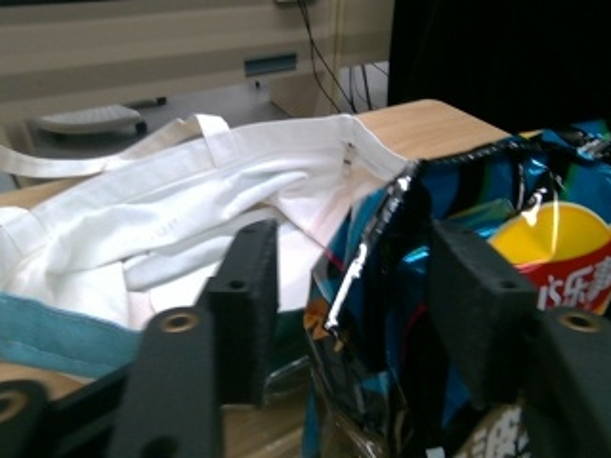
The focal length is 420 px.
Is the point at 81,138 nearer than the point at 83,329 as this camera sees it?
No

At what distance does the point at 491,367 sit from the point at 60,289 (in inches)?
12.34

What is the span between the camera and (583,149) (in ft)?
0.425

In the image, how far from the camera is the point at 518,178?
0.123 meters

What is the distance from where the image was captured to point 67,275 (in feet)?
1.032

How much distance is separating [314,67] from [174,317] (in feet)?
5.446

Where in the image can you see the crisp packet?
(518, 258)

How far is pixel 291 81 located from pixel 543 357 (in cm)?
198.6

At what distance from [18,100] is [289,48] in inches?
34.58

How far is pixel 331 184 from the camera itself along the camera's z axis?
0.395 m

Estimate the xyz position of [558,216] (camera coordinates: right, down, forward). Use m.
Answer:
(0.075, -0.004, 0.121)

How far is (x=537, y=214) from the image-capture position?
0.121 metres

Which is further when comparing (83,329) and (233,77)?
(233,77)

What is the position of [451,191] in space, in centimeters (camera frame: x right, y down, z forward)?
(4.1, -1.1, 11.6)

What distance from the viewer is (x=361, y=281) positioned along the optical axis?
0.106 metres

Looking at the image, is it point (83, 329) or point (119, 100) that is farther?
point (119, 100)

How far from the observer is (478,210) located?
121mm

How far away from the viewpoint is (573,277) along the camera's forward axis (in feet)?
0.398
